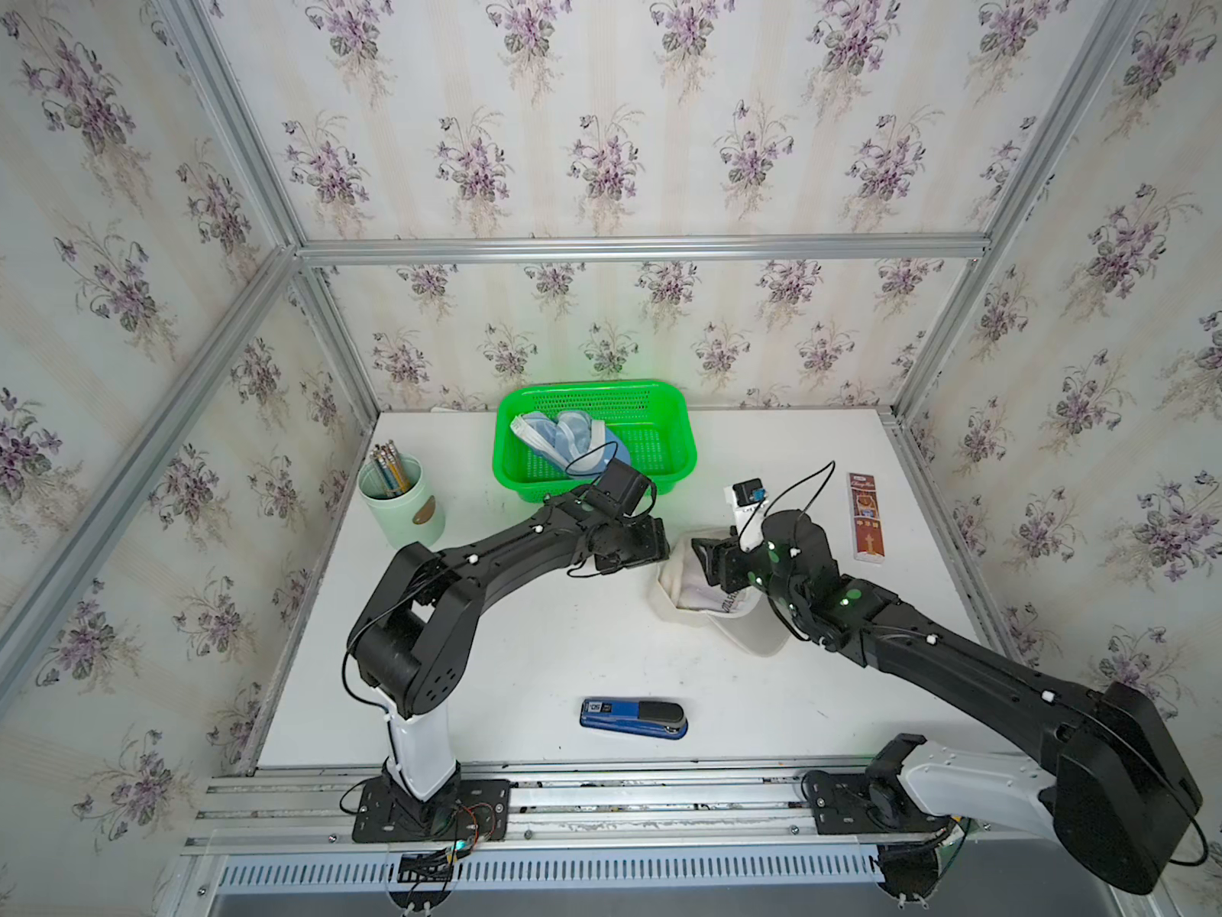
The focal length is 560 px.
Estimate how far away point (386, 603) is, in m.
0.496
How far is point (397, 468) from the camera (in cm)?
92.7
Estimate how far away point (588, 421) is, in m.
1.149
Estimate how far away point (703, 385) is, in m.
1.229
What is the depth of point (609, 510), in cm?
71.7
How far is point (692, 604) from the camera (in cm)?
90.1
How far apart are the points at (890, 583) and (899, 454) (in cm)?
32.8
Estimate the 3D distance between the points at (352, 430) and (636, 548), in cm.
73.6
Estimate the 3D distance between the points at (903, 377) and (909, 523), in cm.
35.8
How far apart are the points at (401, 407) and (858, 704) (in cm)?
105.7
